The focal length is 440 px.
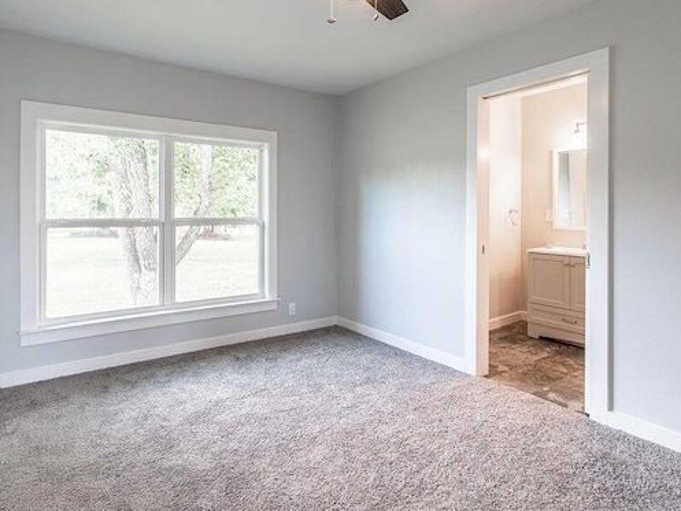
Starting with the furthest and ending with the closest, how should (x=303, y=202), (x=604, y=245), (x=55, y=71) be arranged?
(x=303, y=202)
(x=55, y=71)
(x=604, y=245)

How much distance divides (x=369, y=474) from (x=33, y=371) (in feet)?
8.73

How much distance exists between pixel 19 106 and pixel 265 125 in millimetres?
1986

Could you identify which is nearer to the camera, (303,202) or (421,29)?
(421,29)

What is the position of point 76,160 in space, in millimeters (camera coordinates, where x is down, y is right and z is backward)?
(-737, -2071, -3423)

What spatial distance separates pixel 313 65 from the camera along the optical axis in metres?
3.85

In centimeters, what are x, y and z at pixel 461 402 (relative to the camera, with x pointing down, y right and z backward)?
(97, 80, -295)

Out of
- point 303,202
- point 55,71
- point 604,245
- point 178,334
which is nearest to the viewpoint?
point 604,245

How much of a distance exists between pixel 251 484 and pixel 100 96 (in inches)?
121

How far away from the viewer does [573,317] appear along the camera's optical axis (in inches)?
167

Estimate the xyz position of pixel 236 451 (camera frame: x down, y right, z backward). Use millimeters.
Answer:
(1027, -547, -2284)

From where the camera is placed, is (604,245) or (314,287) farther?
(314,287)

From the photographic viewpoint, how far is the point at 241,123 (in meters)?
4.19

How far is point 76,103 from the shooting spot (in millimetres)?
3330

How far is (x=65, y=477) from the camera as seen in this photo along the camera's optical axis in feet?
6.61

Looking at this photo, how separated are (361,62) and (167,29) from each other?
5.07 ft

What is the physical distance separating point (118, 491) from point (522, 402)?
243 cm

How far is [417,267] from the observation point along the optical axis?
157 inches

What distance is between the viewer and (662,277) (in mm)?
2460

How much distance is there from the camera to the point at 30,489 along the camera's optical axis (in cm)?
191

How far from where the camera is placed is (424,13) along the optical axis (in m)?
2.86

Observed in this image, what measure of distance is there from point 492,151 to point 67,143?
4.03 m

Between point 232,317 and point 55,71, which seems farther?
point 232,317
